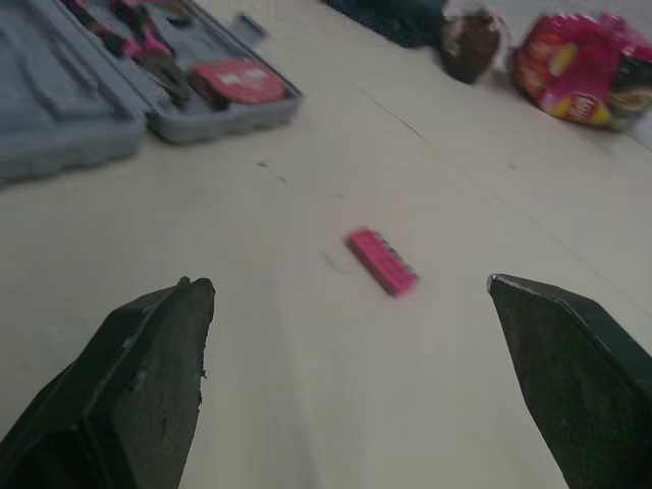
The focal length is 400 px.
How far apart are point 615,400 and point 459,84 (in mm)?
539

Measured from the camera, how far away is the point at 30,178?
0.642ft

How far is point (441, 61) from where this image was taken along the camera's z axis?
1.847 ft

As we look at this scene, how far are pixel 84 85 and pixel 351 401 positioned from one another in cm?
24.1

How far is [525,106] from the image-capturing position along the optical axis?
1.768 feet

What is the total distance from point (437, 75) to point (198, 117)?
1.244 feet

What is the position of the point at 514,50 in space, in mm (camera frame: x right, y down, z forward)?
(271, -282, 561)

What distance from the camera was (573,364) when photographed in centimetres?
6.8

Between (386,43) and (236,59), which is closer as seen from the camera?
(236,59)

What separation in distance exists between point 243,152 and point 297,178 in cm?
4.0

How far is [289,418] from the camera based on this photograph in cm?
15.3

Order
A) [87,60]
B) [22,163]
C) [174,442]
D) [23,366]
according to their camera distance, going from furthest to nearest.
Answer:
[87,60]
[22,163]
[23,366]
[174,442]

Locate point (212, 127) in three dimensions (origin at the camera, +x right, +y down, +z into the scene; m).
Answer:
(-0.073, -0.077, 0.257)

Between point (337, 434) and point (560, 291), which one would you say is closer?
point (560, 291)

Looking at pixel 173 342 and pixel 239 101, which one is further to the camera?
pixel 239 101

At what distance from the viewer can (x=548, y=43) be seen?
0.520m

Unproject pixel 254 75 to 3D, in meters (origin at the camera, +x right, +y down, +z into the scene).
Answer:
(-0.054, -0.129, 0.298)

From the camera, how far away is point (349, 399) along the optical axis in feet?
0.540

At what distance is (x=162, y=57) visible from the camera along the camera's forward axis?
28.6cm

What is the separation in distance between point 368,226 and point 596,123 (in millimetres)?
515

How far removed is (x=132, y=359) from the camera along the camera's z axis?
0.061 metres

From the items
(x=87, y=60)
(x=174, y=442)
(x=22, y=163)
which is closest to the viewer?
(x=174, y=442)

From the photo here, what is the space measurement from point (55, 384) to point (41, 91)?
0.780 ft
